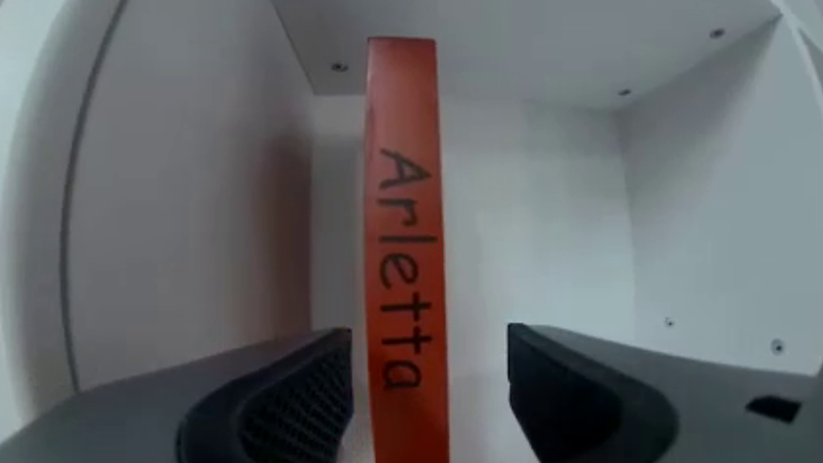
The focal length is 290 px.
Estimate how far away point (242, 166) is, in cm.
14.0
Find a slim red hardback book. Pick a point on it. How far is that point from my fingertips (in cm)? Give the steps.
Where the fingertips would meet: at (457, 331), depth ≈ 11.0 cm
Slim red hardback book: at (405, 275), depth ≈ 11.5 cm
Forward = object depth - fingertip depth = 11.5 - 11.0 = 0.5 cm
Right of the fingertips ≈ -2.1 cm
Down from the fingertips ≈ -2.2 cm
Total distance = √(forward² + right² + down²) = √(0.5² + (-2.1)² + (-2.2)²) = 3.1 cm
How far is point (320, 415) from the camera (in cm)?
7.0
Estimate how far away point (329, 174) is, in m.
0.279
